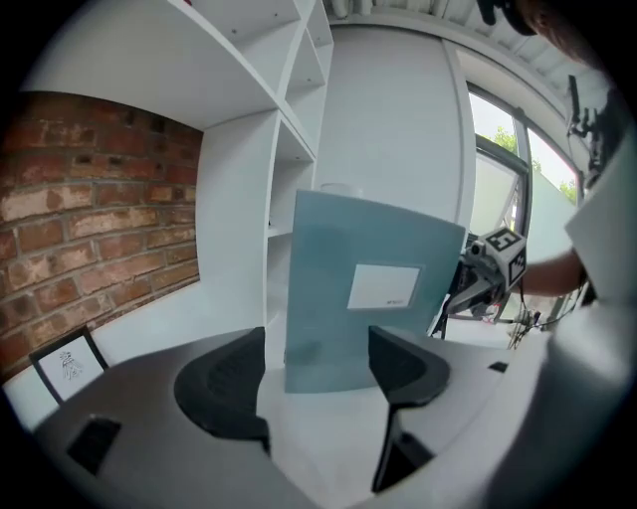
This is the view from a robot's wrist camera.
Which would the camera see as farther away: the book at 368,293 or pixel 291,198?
pixel 291,198

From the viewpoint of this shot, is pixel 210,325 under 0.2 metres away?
no

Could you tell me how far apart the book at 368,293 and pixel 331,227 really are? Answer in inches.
3.4

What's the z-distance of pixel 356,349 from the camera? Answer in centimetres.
18.9

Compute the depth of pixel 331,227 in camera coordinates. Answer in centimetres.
13.7

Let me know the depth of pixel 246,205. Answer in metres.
0.280

